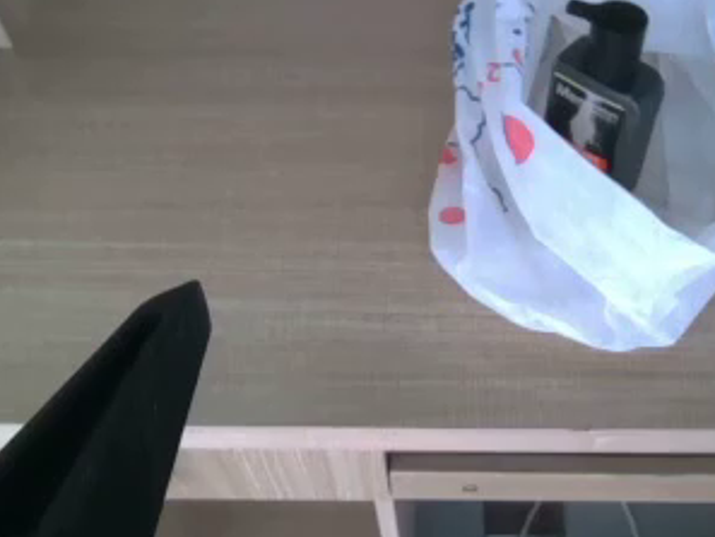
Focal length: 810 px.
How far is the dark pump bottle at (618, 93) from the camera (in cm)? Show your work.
True span ≈ 6.2 cm
Opposite edges: (552, 77), (659, 103)
Span in the image = sqrt((659 - 552)^2 + (103 - 77)^2) = 110 px
Distance from the camera = focal length * true span / span in the image = 810 * 6.2 / 110 = 45.7 cm
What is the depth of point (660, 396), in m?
0.439
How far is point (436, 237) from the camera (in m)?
0.457
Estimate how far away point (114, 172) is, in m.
0.531
